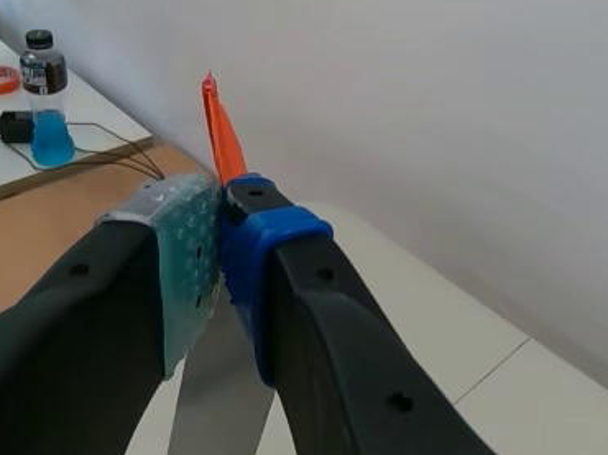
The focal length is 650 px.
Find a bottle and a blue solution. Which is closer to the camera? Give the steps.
Bottle: at (41, 64), depth ≈ 97.5 cm
Blue solution: at (53, 145), depth ≈ 107.8 cm
Comparison: 97.5 < 107.8
Answer: bottle
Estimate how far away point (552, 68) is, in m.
0.622
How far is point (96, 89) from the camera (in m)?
1.342
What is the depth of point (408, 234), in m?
0.835
